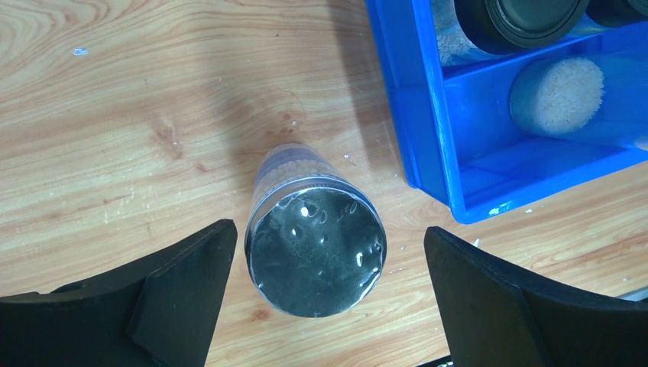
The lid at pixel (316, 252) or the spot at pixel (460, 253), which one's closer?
spot at pixel (460, 253)
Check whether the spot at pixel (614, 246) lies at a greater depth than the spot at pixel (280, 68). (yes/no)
yes
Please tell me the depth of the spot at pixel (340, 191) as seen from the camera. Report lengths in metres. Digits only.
0.123
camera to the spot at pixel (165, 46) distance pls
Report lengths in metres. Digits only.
0.234
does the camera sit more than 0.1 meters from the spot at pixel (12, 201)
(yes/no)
yes
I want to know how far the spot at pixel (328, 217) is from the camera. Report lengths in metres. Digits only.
0.124
